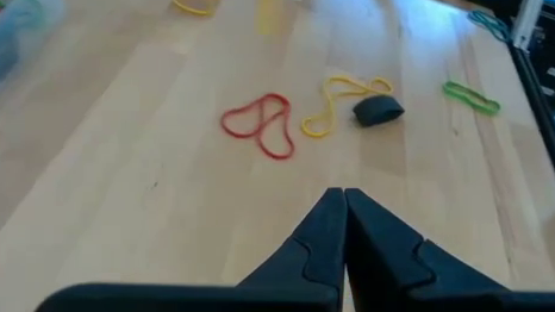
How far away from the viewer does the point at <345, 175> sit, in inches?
Close to 13.4 in.

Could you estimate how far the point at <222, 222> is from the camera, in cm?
Roughly 28.7 cm from the viewpoint.

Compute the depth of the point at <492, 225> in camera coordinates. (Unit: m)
Close to 0.345 m.

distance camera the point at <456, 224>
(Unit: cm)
About 33.6 cm from the camera.

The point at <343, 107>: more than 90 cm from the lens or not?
no

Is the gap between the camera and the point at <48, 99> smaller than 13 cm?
no

